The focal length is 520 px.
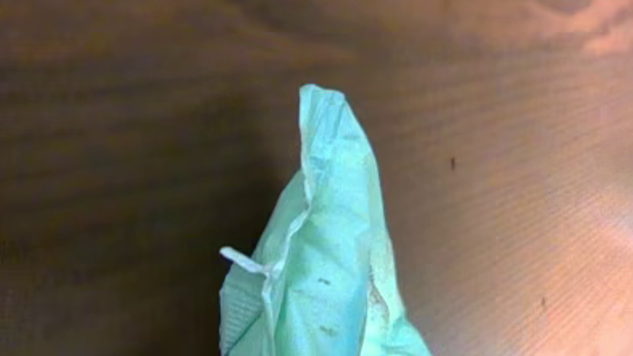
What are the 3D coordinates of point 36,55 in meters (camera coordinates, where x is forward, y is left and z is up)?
(0.074, 0.041, 0.018)

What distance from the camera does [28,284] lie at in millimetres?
77

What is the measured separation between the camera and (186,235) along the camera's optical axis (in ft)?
0.320

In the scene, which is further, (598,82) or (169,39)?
(598,82)

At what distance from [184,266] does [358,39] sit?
0.213 feet

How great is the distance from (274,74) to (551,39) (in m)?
0.134

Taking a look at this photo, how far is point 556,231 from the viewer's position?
0.239 m

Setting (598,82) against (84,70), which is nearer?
(84,70)

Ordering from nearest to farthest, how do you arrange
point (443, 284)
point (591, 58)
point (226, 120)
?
point (226, 120)
point (443, 284)
point (591, 58)

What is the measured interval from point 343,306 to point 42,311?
0.159 feet

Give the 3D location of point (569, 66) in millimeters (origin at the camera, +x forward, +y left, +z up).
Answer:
(216, -100, 44)

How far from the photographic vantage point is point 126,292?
90 mm

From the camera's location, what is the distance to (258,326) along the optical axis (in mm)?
80

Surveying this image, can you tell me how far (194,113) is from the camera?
0.095 m

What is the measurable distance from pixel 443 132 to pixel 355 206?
0.232 feet

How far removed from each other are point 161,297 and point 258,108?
0.136 feet

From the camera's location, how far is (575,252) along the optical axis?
26.5 centimetres

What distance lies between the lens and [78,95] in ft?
0.260

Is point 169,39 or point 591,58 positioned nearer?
point 169,39

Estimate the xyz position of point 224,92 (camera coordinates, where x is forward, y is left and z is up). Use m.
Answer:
(0.099, 0.017, 0.016)

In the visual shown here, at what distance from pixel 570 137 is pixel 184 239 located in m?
0.190

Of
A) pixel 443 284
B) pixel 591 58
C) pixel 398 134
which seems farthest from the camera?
pixel 591 58

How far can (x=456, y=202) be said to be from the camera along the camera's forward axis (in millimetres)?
170
